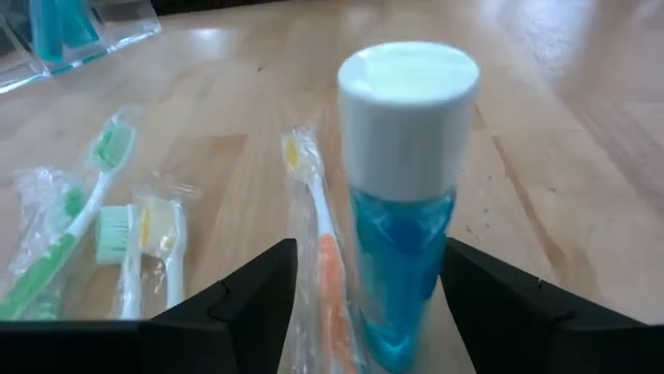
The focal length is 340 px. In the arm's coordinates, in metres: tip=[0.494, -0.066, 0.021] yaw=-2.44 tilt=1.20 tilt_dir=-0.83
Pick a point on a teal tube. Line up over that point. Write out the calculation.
Teal tube: at (399, 261)
Where the gripper would land: (368, 285)
Error right in the picture: about 0.007 m
Error up in the picture: about -0.024 m (as if seen from straight overhead; perspective puts the point's pixel above the landing spot)
Picture right, in the arm's axes = (cos(yaw), sin(yaw)) = (cos(-2.44), sin(-2.44)) = (-0.764, -0.645)
Picture up, in the arm's axes = (-sin(yaw), cos(yaw)) = (0.645, -0.764)
Move = error right * picture right + error up * picture up = 0.007 * (-0.764, -0.645) + (-0.024) * (0.645, -0.764) = (-0.021, 0.014) m
Goal = tip + move = (0.494, -0.066) + (-0.021, 0.014) = (0.473, -0.052) m
Length of the move = sqrt((-0.021)^2 + 0.014^2) = 0.025 m
Lined up already (within 0.02 m)? 0.025 >= 0.02, so no
